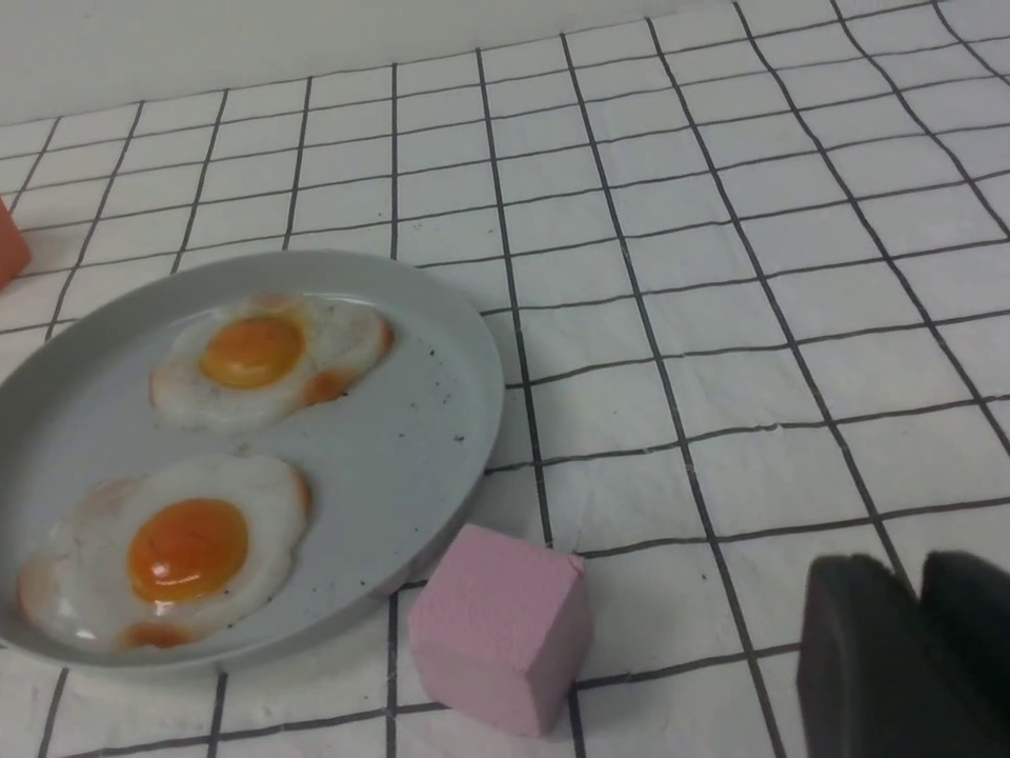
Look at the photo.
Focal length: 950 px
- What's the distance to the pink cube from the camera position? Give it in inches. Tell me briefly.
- 9.0 in.
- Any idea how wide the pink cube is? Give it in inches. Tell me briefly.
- Best guess: 1.8 in.
